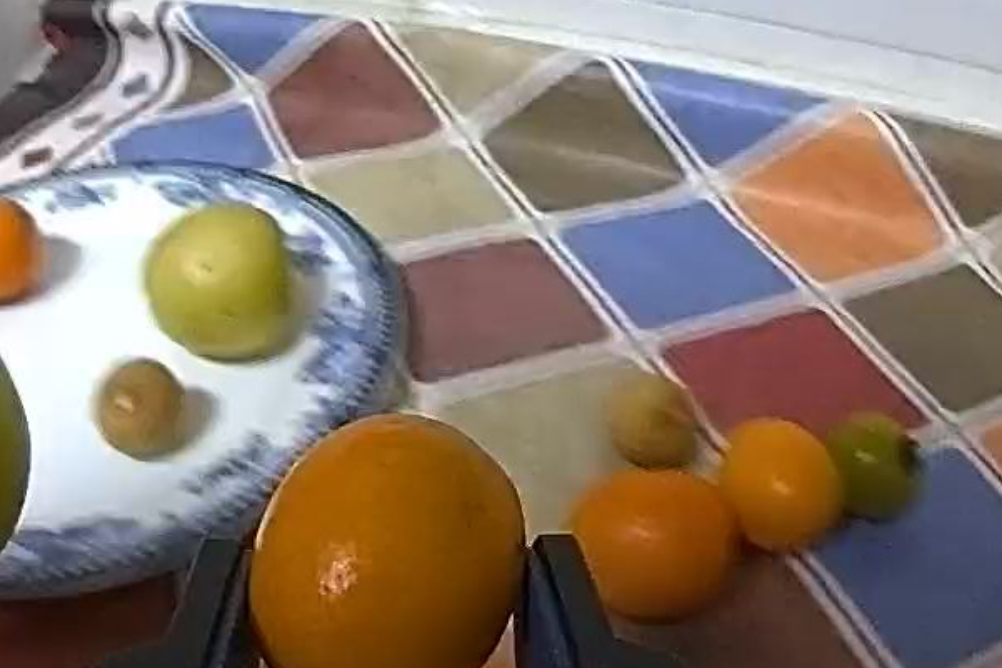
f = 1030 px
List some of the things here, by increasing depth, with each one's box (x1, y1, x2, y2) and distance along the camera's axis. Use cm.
small brown fruit: [605, 371, 699, 468]; 27.6 cm
small brown fruit: [93, 358, 185, 460]; 28.7 cm

